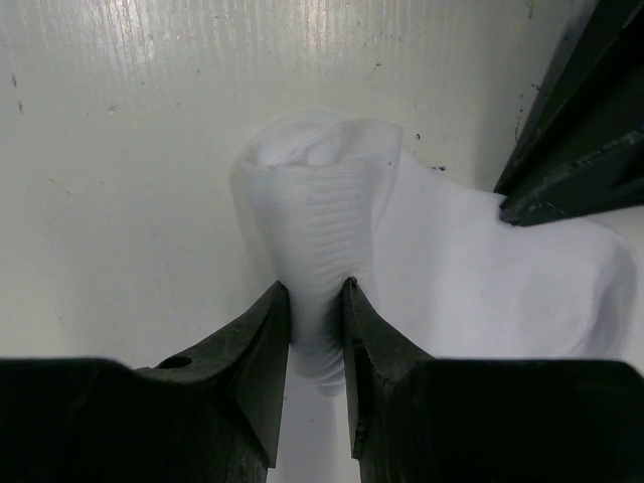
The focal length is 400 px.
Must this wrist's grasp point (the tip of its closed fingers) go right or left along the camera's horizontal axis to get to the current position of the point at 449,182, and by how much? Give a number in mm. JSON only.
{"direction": "right", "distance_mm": 55}

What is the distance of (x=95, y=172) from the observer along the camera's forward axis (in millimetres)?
136

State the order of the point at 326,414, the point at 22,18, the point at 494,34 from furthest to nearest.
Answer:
1. the point at 326,414
2. the point at 494,34
3. the point at 22,18

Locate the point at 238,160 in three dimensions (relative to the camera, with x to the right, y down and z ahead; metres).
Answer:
(-0.033, -0.029, 0.145)

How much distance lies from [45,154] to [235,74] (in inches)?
2.73

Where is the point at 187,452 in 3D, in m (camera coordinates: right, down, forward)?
(-0.020, 0.030, 0.055)

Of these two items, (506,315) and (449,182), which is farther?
(506,315)

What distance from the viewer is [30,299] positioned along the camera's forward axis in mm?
145

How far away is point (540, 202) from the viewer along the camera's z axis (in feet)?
0.49

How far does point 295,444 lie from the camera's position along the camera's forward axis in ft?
0.62

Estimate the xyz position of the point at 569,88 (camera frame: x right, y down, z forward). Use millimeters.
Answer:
(83, -52, 135)

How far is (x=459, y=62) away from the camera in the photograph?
0.494 feet

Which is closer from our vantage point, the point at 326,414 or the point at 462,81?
the point at 462,81

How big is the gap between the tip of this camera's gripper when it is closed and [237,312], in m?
0.04

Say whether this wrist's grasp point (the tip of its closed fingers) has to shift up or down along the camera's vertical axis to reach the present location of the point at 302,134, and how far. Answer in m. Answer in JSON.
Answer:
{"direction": "up", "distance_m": 0.057}

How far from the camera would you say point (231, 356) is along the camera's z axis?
0.08 m

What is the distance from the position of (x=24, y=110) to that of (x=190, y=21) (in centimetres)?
6.1

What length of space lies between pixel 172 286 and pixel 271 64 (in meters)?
0.09

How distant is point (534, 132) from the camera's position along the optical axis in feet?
0.49

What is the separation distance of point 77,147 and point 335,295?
104 mm

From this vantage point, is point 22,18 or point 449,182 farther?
point 449,182

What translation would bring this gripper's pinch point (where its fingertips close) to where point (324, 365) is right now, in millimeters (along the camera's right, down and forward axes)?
(3, 32, 10)

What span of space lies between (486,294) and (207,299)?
124mm

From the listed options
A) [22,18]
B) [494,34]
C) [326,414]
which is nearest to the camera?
[22,18]

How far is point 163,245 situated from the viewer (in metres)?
0.15

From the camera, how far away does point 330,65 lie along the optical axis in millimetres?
142

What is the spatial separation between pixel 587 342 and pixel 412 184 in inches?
5.34
